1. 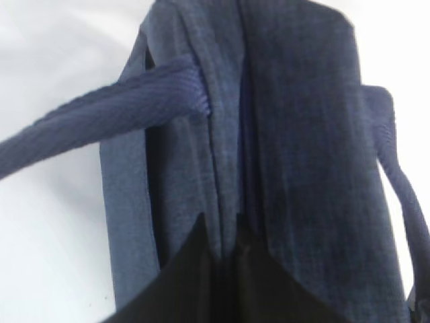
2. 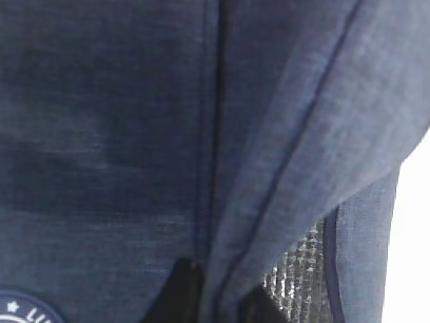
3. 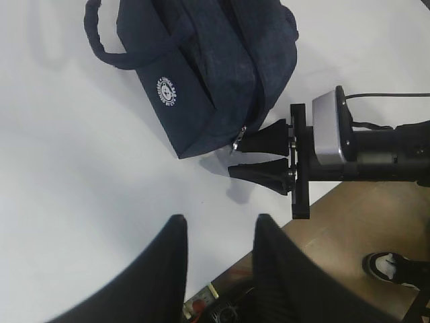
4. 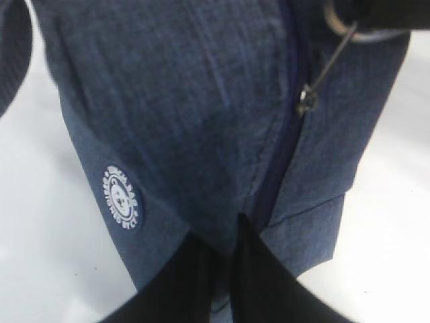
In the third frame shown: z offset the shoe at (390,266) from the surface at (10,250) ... 87.1 cm
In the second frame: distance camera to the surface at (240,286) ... 10.0 cm
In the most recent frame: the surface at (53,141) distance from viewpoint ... 28.1 cm
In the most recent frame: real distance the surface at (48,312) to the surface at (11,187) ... 10.1 cm
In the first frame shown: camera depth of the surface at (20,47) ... 27.4 cm
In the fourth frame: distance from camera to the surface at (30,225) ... 24.0 cm
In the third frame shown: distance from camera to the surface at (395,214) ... 139.8 cm
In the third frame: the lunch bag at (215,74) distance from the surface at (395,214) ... 137.8 cm
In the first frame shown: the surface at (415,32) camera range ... 39.9 cm
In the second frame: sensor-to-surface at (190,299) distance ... 9.6 cm
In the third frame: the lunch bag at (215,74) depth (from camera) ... 29.4 cm
